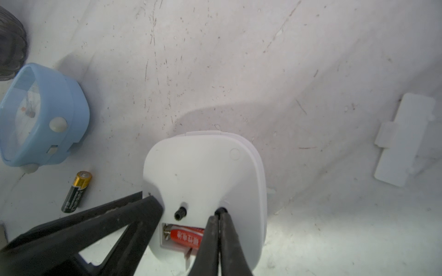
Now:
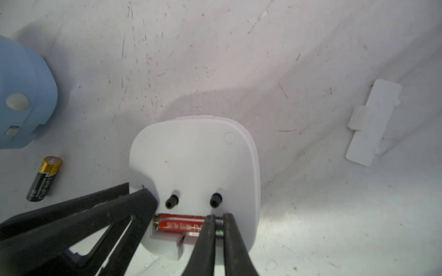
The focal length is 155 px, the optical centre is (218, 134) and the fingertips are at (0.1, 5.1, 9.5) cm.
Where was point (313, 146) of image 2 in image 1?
[336, 164]
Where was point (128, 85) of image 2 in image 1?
[150, 105]
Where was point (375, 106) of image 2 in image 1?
[405, 122]
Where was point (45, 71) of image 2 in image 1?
[79, 95]
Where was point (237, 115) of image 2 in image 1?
[255, 132]
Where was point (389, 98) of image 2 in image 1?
[421, 113]
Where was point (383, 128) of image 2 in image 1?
[416, 146]
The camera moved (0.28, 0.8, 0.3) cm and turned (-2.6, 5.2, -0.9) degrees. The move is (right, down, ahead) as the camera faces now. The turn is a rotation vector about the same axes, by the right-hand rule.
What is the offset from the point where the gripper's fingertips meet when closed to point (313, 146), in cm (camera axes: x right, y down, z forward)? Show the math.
Same point in image 1: (336, 164)
Lens distortion: small, but non-square pixels can throw off triangulation
Depth ≈ 12.1 cm
Right of the camera = (x - centre x) * depth / focal length = (313 - 218) * 12.1 / 155 = 7.4 cm
Down from the camera = (y - centre y) * depth / focal length = (146 - 134) * 12.1 / 155 = 0.9 cm
From the fingertips = (right, down, depth) - fingertips = (7.4, 0.9, 12.1) - (0.1, 5.1, 9.5) = (7.3, -4.2, 2.6) cm
Between the fingers? no
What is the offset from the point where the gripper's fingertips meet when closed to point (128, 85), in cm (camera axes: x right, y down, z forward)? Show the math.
Same point in image 1: (150, 105)
Lens distortion: small, but non-square pixels can throw off triangulation
Depth ≈ 15.2 cm
Right of the camera ≈ -8.8 cm
Down from the camera ≈ -4.6 cm
From the fingertips = (right, down, depth) - fingertips = (-8.8, -4.6, 15.2) - (0.1, 5.1, 9.5) = (-8.9, -9.7, 5.7) cm
Between the fingers? no
